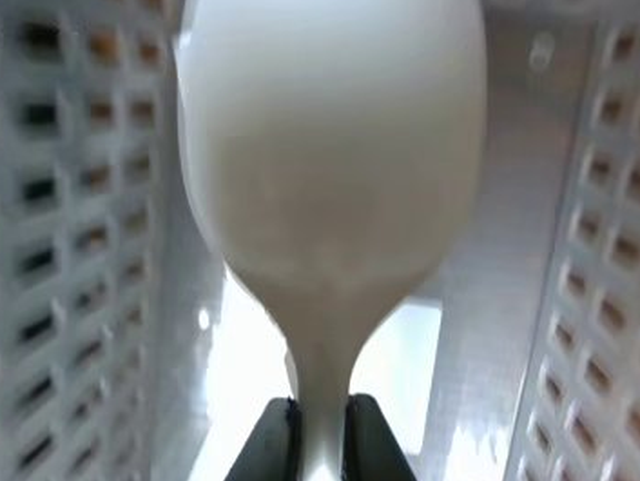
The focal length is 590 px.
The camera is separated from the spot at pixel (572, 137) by 14.6 centimeters.
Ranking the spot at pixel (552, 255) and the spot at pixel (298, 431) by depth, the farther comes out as the spot at pixel (552, 255).
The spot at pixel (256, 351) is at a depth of 15.4 centimeters.
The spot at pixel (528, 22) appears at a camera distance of 13.8 centimeters.
